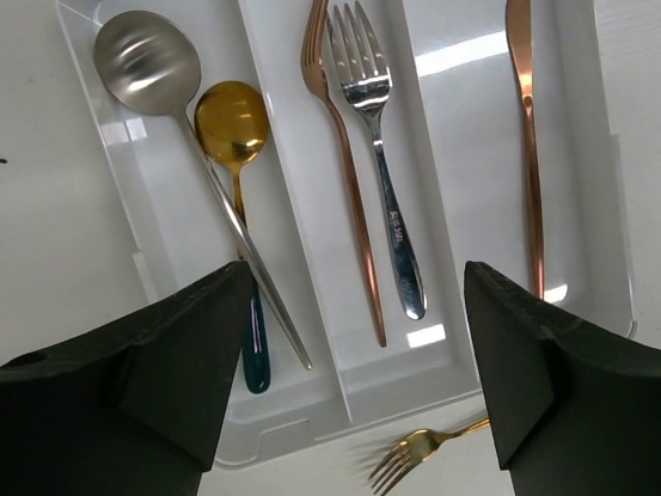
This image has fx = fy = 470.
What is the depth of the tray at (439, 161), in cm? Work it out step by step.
True size ≈ 26.4 cm
Endpoints: (131, 226), (607, 126)
Size in the image = √((607 − 131)² + (226 − 126)²) = 486 px
Distance = focal length × true size ÷ size in the image = 470 × 26.4 ÷ 486 = 25.5 cm
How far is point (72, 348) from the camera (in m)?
0.082
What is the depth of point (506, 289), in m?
0.114
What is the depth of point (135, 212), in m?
0.238
